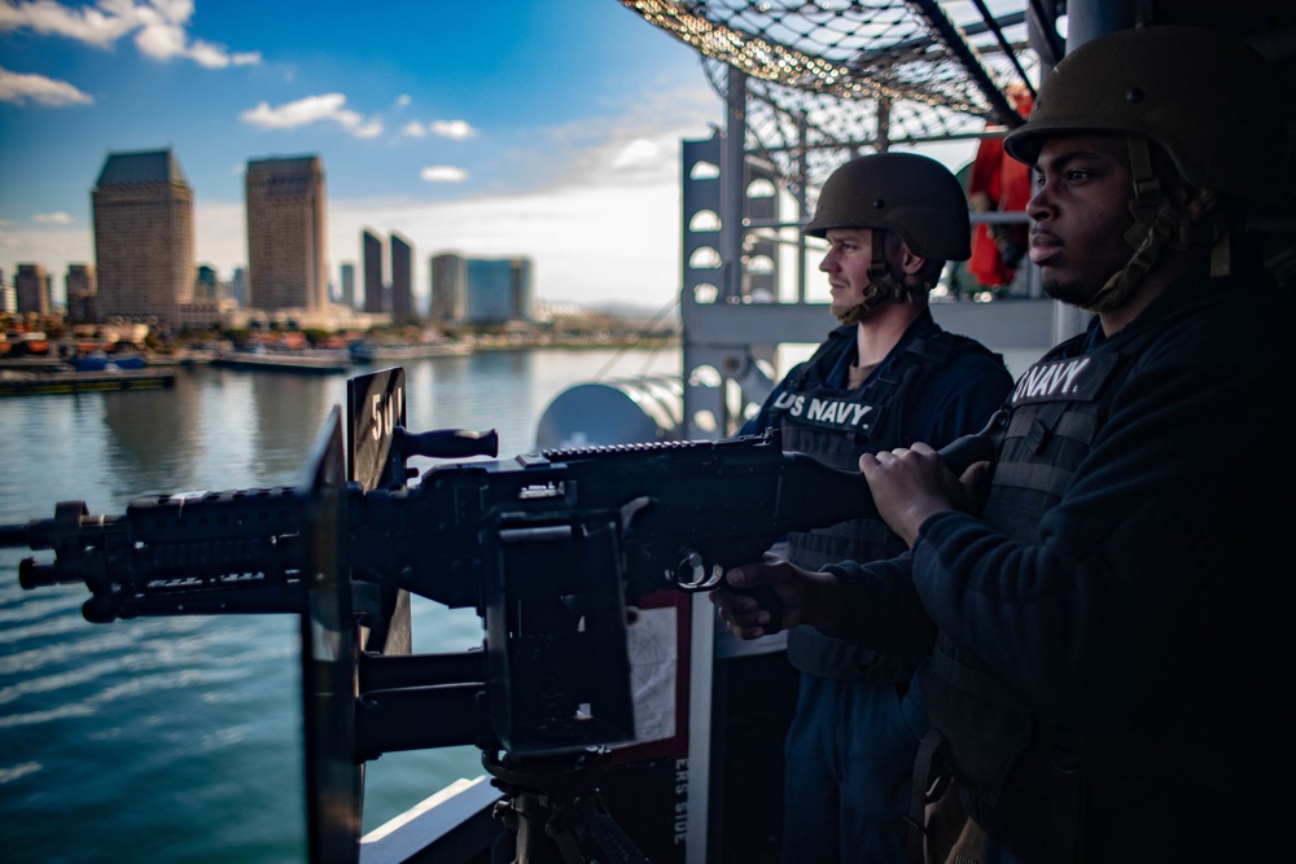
Does the helmet chin strap at (1152, 232) or the tactical vest at (843, 450) sit farther from the camera?
tactical vest
Need depth of the spot at pixel (1059, 205) from the camera. Measure in centimeters. Digits only.
106.9
please estimate depth for the combat helmet at (1174, 117)
Measure in centimeters. Digits only.
103.0
Okay, the spot at pixel (259, 424) versus the spot at pixel (1190, 258): which one's closer to the camera?
spot at pixel (1190, 258)
How far is the spot at pixel (1246, 685) from me, looking through this camera? Measure in centimeters. Digits only.
95.8
I'm wondering how far the spot at pixel (1190, 258) is from the combat helmet at (1174, 117). Measure in centimeters. Digits only.
14.5
